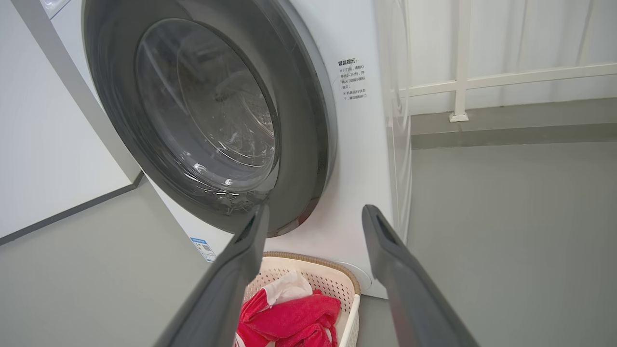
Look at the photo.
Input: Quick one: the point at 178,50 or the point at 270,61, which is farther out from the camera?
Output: point at 178,50
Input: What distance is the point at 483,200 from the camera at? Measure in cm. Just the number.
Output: 75.6
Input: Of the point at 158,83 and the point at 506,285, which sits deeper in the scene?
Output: point at 506,285
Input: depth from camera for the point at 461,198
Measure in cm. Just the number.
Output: 79.1
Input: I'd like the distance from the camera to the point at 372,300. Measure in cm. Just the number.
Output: 56.6
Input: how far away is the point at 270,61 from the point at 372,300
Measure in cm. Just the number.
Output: 54.1
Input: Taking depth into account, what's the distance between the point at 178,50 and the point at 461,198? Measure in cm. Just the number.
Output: 87.5
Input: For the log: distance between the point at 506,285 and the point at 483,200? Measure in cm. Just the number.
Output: 32.5
